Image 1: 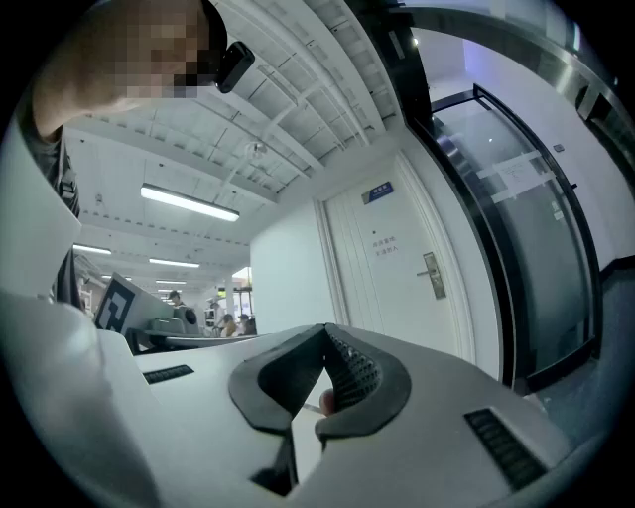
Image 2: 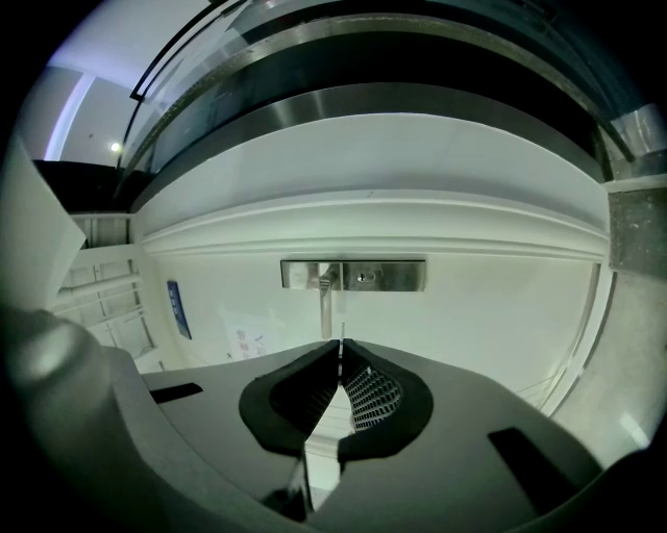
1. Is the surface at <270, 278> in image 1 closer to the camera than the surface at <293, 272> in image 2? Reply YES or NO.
NO
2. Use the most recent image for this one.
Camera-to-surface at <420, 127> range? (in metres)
0.22 m
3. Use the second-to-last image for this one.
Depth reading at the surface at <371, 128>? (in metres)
1.34 m
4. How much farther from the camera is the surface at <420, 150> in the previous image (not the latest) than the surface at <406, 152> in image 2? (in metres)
0.77 m
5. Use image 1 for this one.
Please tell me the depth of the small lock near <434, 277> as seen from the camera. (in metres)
0.88 m
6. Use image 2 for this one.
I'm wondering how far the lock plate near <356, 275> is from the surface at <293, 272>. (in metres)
0.15 m
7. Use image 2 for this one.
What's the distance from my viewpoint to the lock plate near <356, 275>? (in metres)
0.33 m
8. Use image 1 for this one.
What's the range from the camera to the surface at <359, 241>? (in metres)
1.27 m
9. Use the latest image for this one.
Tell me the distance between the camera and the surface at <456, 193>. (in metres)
0.22 m
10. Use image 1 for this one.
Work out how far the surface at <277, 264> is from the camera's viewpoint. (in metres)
1.80 m
